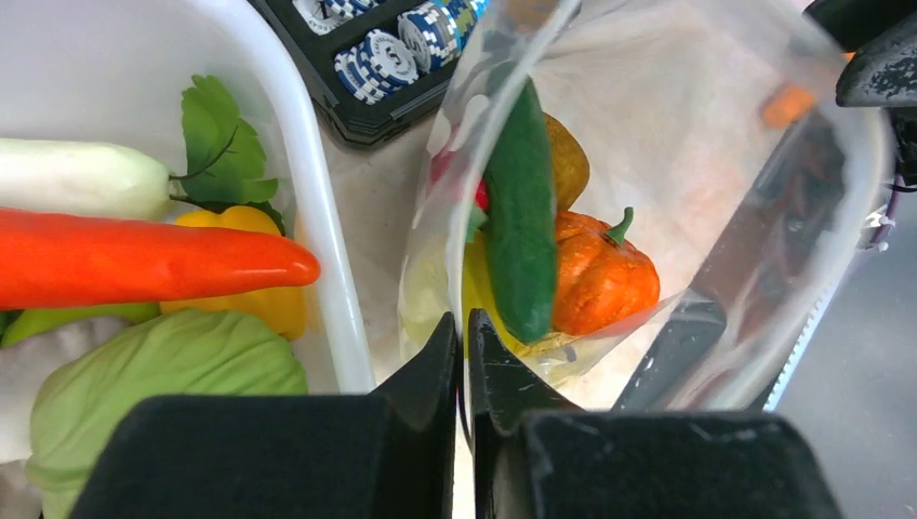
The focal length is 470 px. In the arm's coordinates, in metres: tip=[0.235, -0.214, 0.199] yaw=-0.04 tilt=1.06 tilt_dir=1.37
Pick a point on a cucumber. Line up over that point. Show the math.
Cucumber: at (517, 229)
Where the gripper would land: (393, 331)
Offset right in the image ≈ 0.039 m
Offset up in the image ≈ 0.045 m
Image right, in the arm's axes = (cos(yaw), sin(yaw)) = (cos(-0.04), sin(-0.04)) = (0.999, -0.040)
Image up, in the arm's axes = (-sin(yaw), cos(yaw)) = (0.040, 0.999)
Move = offset right × image right + offset up × image up = 0.039 × (0.999, -0.040) + 0.045 × (0.040, 0.999) = (0.041, 0.043) m
Target = tip + move = (0.235, -0.214) + (0.041, 0.043) = (0.276, -0.171) m
Length of the move = √(0.041² + 0.043²) = 0.059 m
Lined up before moving (within 0.02 m)? 0.059 ≥ 0.02, so no
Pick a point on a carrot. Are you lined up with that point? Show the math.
Carrot: at (78, 260)
Where the gripper would land: (393, 331)
Offset right in the image ≈ -0.129 m
Offset up in the image ≈ 0.021 m
Image right, in the arm's axes = (cos(yaw), sin(yaw)) = (cos(-0.04), sin(-0.04)) = (0.999, -0.040)
Image up, in the arm's axes = (-sin(yaw), cos(yaw)) = (0.040, 0.999)
Move = offset right × image right + offset up × image up = -0.129 × (0.999, -0.040) + 0.021 × (0.040, 0.999) = (-0.128, 0.026) m
Target = tip + move = (0.235, -0.214) + (-0.128, 0.026) = (0.107, -0.188) m
Length of the move = √((-0.128)² + 0.026²) = 0.131 m
Lined up (within 0.02 m)? 0.131 ≥ 0.02, so no
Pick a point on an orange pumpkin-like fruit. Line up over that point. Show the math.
Orange pumpkin-like fruit: at (606, 273)
Where the gripper would land: (393, 331)
Offset right in the image ≈ 0.092 m
Offset up in the image ≈ 0.028 m
Image right, in the arm's axes = (cos(yaw), sin(yaw)) = (cos(-0.04), sin(-0.04)) = (0.999, -0.040)
Image up, in the arm's axes = (-sin(yaw), cos(yaw)) = (0.040, 0.999)
Move = offset right × image right + offset up × image up = 0.092 × (0.999, -0.040) + 0.028 × (0.040, 0.999) = (0.093, 0.024) m
Target = tip + move = (0.235, -0.214) + (0.093, 0.024) = (0.328, -0.190) m
Length of the move = √(0.093² + 0.024²) = 0.096 m
Lined up before moving (within 0.02 m)? 0.096 ≥ 0.02, so no
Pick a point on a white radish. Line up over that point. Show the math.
White radish: at (84, 178)
Where the gripper would land: (393, 331)
Offset right in the image ≈ -0.165 m
Offset up in the image ≈ 0.072 m
Image right, in the arm's axes = (cos(yaw), sin(yaw)) = (cos(-0.04), sin(-0.04)) = (0.999, -0.040)
Image up, in the arm's axes = (-sin(yaw), cos(yaw)) = (0.040, 0.999)
Move = offset right × image right + offset up × image up = -0.165 × (0.999, -0.040) + 0.072 × (0.040, 0.999) = (-0.162, 0.079) m
Target = tip + move = (0.235, -0.214) + (-0.162, 0.079) = (0.073, -0.135) m
Length of the move = √((-0.162)² + 0.079²) = 0.180 m
Lined up before moving (within 0.02 m)? 0.180 ≥ 0.02, so no
